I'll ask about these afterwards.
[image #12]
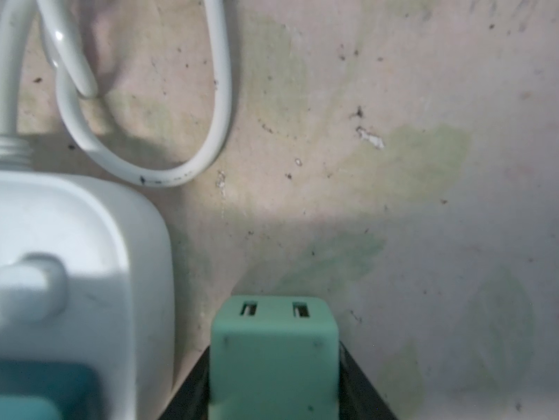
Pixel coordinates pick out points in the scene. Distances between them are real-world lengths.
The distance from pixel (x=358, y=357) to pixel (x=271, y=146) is 87 mm.
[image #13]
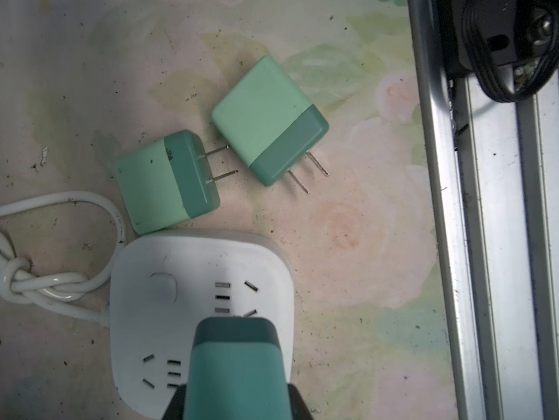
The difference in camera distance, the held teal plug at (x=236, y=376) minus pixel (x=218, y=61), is -94 mm.
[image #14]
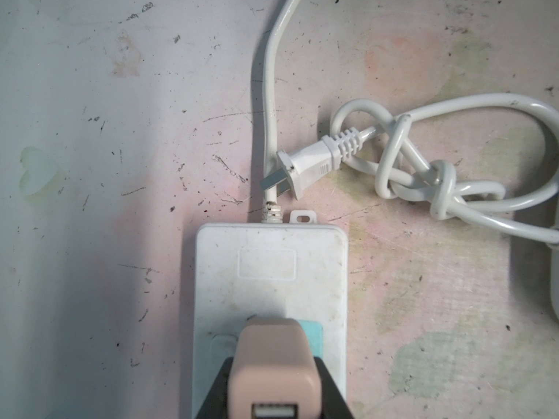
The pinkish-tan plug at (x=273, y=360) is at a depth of 68 mm.
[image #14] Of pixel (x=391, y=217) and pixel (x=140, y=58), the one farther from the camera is pixel (x=140, y=58).
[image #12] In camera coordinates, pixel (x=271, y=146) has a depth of 92 mm.
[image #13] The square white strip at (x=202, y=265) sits 147 mm from the camera.
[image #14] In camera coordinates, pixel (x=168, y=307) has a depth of 156 mm.
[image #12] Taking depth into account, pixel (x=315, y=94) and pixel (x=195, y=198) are 59 mm apart.
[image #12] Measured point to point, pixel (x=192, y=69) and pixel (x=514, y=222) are 136 mm apart.
